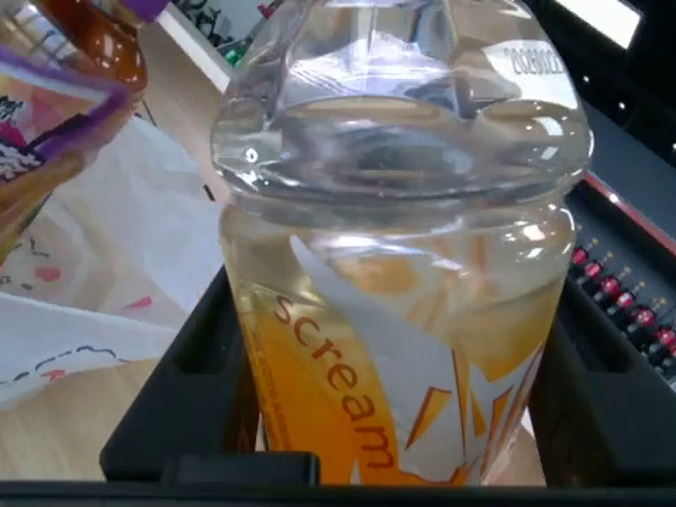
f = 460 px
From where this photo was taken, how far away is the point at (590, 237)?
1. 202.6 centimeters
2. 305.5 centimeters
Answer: 1
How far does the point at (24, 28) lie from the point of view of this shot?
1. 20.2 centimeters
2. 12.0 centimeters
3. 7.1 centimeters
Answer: 1
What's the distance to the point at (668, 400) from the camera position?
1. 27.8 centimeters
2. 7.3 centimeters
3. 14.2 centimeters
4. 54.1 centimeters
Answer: 2
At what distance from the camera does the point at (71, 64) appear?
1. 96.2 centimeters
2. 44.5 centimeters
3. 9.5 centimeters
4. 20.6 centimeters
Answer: 4
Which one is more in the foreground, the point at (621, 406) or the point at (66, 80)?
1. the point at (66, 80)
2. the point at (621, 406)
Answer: 2
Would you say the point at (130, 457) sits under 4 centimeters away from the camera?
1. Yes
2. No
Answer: 2
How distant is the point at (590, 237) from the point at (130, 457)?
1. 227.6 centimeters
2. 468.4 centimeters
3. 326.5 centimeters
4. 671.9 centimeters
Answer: 1
